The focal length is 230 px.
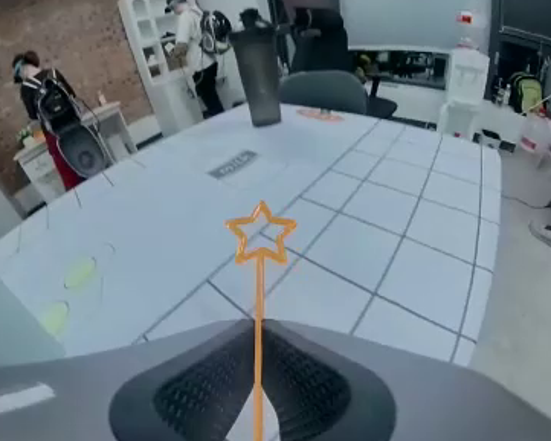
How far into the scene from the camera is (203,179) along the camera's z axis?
12.73 inches

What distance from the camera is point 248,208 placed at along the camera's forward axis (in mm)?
260

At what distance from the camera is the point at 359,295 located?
0.546ft

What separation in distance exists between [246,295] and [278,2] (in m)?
3.74

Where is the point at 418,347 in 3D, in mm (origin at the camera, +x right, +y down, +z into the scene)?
(95, 84, 131)

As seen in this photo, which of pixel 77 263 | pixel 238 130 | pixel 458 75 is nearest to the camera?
pixel 77 263

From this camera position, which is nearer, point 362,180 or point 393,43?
point 362,180

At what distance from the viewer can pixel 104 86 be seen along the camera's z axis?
222.1 cm

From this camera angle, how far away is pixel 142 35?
2124mm

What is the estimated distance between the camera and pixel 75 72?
1.87 metres

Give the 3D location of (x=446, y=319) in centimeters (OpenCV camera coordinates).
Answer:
(12.2, 7.2, 13.9)

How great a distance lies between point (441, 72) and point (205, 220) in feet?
10.11

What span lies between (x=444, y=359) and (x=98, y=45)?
368.2 cm

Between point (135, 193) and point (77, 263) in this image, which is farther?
point (135, 193)

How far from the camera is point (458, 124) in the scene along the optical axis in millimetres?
1629

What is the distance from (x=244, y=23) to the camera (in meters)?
0.33

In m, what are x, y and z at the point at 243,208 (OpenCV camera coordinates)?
(-0.037, -0.014, 0.261)

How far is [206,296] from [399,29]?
10.093 ft

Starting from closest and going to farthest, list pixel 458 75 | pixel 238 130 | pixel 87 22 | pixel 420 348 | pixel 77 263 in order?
pixel 420 348, pixel 77 263, pixel 238 130, pixel 458 75, pixel 87 22

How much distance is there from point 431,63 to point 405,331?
121.56 inches

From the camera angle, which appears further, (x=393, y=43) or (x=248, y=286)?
(x=393, y=43)

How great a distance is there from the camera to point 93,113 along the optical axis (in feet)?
6.44

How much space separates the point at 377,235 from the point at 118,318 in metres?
0.24
